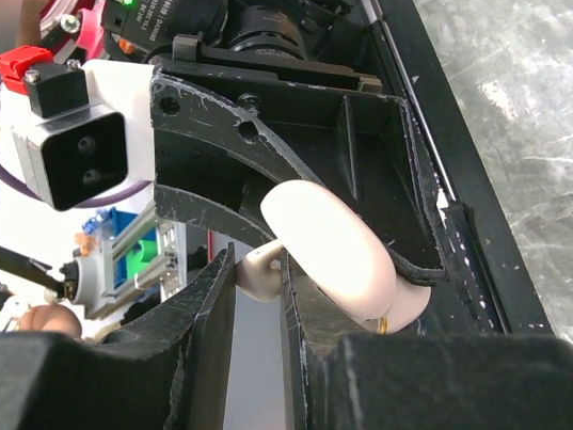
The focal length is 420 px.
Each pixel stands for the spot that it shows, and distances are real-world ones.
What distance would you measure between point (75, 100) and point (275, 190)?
10.3 centimetres

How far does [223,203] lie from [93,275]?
2.874ft

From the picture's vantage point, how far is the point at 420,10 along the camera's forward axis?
441mm

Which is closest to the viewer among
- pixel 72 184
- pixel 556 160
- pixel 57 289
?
pixel 72 184

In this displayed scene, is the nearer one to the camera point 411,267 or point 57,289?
point 411,267

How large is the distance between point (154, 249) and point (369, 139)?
0.744 metres

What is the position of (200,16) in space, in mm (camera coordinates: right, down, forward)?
(-47, -108, 223)

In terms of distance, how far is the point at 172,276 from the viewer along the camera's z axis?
767mm

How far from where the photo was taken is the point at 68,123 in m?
0.170

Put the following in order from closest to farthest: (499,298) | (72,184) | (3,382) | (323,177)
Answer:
(3,382)
(323,177)
(72,184)
(499,298)

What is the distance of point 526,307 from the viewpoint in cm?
33.7

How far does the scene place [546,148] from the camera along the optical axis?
1.106 feet

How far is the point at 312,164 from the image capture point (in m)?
0.159

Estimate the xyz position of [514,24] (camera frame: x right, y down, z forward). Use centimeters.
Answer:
(19.9, -16.7, 36.6)

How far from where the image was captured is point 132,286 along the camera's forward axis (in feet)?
2.839

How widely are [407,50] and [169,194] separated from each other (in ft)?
1.196

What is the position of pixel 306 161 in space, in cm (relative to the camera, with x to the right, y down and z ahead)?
(0.8, -2.0, 16.0)

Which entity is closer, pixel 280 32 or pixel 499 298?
pixel 280 32

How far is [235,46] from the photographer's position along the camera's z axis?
0.219m

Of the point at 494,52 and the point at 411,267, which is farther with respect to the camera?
the point at 494,52

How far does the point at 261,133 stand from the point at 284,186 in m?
0.025

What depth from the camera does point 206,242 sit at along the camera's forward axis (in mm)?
689

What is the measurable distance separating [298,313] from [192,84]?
3.96 inches
